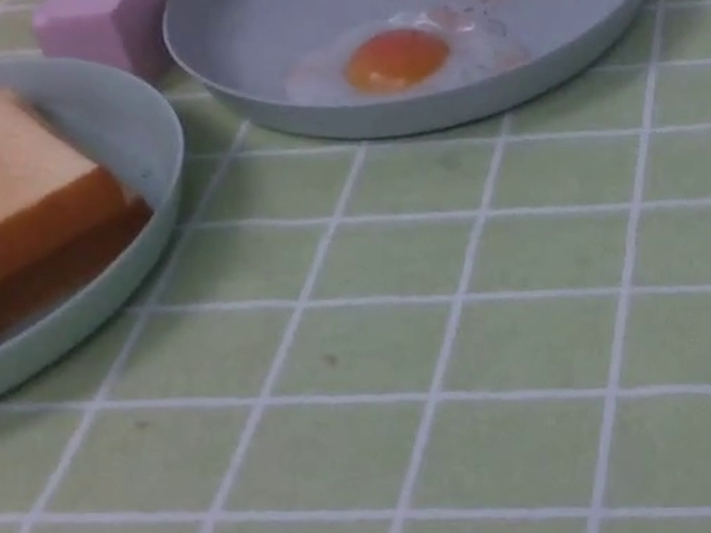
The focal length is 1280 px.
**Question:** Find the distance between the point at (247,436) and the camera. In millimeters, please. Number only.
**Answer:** 349

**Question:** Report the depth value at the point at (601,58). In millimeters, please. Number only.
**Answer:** 454

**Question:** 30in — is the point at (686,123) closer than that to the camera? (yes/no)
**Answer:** yes

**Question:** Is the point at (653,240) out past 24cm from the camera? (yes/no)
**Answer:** yes

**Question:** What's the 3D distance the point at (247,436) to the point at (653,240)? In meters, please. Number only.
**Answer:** 0.129

